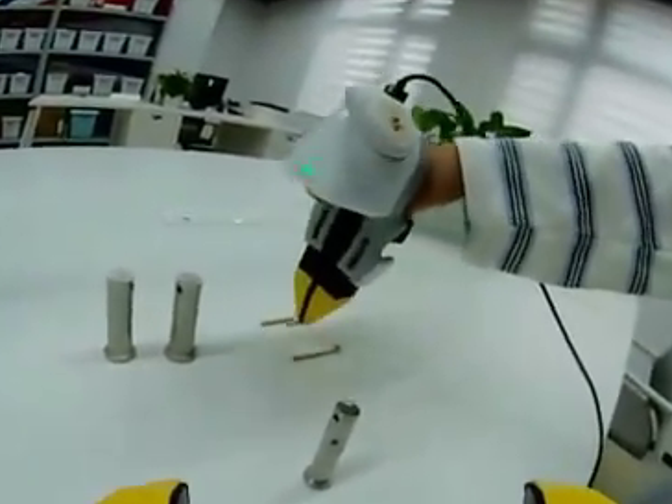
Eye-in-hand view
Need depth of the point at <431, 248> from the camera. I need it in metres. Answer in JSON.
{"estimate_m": 0.83}

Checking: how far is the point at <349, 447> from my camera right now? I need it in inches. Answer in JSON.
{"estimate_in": 9}

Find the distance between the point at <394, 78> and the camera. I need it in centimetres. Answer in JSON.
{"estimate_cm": 321}

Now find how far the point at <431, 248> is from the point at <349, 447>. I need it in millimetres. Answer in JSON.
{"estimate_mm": 633}

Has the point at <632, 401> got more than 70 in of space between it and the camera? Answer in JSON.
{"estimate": false}

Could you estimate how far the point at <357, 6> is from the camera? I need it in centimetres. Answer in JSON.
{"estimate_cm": 356}

